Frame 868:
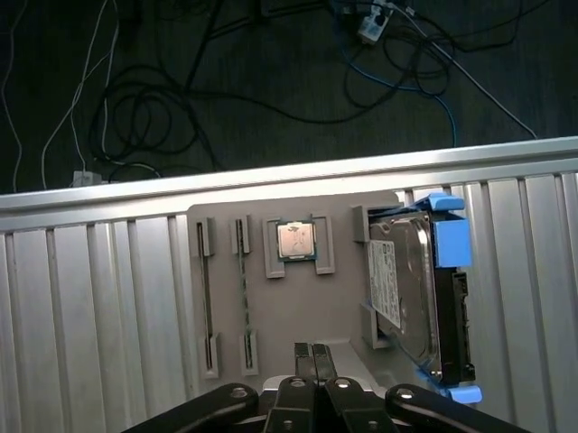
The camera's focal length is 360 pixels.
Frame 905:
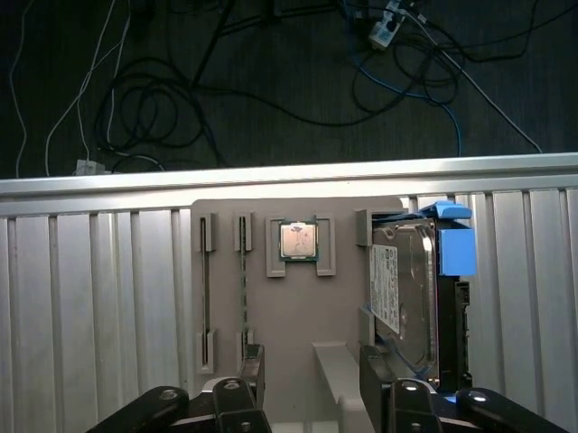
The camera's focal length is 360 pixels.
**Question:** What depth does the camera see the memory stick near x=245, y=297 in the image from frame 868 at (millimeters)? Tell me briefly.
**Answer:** 339 millimeters from the camera.

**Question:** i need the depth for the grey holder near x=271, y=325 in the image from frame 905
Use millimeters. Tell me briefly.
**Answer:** Depth: 343 millimeters.

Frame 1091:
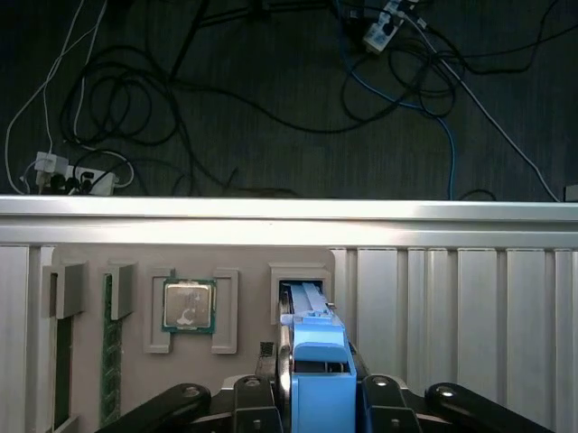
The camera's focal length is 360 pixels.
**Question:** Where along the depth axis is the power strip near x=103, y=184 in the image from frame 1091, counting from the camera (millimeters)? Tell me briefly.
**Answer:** 1065 millimeters or so.

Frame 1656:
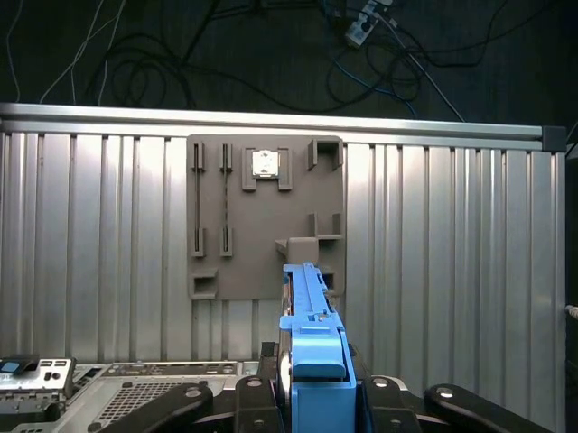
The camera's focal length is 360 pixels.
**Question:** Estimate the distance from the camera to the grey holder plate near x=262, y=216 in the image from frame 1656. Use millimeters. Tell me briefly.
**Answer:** Somewhere near 470 millimeters.

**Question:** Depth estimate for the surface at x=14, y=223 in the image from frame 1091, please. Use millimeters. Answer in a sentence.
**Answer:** It's roughly 267 millimeters from the lens.

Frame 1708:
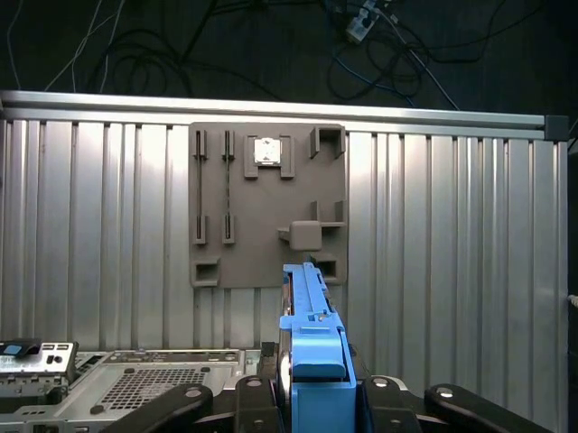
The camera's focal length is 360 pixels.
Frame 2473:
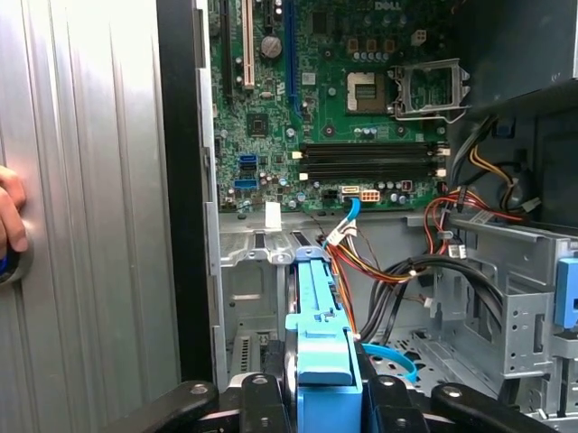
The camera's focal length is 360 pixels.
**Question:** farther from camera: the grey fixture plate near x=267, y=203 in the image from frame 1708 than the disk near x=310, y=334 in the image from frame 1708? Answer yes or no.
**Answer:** yes

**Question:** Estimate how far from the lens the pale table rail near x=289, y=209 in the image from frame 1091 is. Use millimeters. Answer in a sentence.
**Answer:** Its depth is about 275 millimeters.

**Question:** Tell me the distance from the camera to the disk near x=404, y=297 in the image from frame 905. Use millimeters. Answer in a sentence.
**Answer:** It's about 241 millimeters away.

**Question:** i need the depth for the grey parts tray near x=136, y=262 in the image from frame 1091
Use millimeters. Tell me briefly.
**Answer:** Around 258 millimeters.

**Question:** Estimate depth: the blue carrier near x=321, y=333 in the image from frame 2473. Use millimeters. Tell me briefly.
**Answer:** Approximately 129 millimeters.

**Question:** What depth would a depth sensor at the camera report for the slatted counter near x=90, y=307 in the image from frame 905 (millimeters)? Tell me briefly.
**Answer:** Maybe 344 millimeters.

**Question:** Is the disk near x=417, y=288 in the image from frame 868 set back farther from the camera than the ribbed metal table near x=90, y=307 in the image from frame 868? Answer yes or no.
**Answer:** no

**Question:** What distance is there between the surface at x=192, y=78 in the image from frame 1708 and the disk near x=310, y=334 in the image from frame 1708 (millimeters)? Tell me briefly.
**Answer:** 1344 millimeters or so.

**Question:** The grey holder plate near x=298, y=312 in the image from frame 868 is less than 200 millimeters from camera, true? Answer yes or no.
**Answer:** no

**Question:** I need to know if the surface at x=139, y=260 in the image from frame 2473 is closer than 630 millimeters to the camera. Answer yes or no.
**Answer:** yes

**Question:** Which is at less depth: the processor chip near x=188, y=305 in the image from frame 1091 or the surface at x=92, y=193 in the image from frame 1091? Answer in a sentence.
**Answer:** The processor chip near x=188, y=305 in the image from frame 1091 is in front.

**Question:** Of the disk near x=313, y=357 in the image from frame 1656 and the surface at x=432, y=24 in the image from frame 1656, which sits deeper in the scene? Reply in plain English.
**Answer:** The surface at x=432, y=24 in the image from frame 1656, I'd say.

